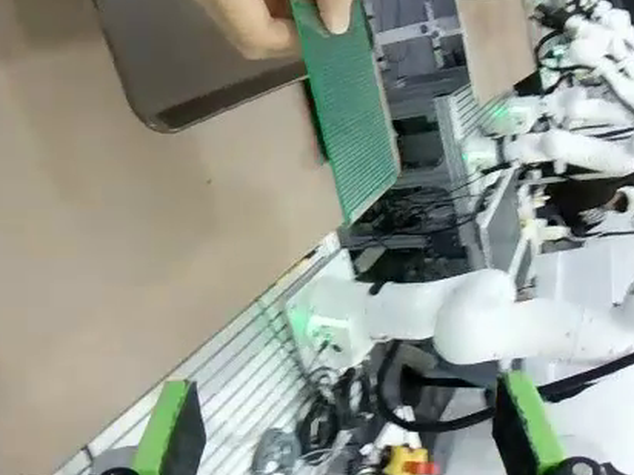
Checking: how far is the spot at pixel column 106, row 143 from my camera right now (centimeters)?
roughly 59 centimetres
distance from camera to the spot at pixel column 480, row 62 (centimeters)?
roughly 183 centimetres
Give me the direct distance from the spot at pixel column 451, row 137 to the spot at pixel column 57, row 415. (Unit: centimeters)
roughly 173 centimetres
camera to the spot at pixel column 57, row 415 longer than camera to the spot at pixel column 414, row 13? Write 1 for yes and 0 for no.
0
